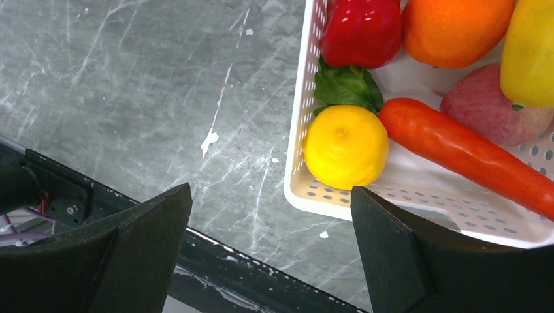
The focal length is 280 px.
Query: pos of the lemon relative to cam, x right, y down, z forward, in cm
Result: [5.2, -1.4, 22.8]
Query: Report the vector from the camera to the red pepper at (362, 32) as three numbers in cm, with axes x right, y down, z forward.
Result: [5.9, -8.9, 20.4]
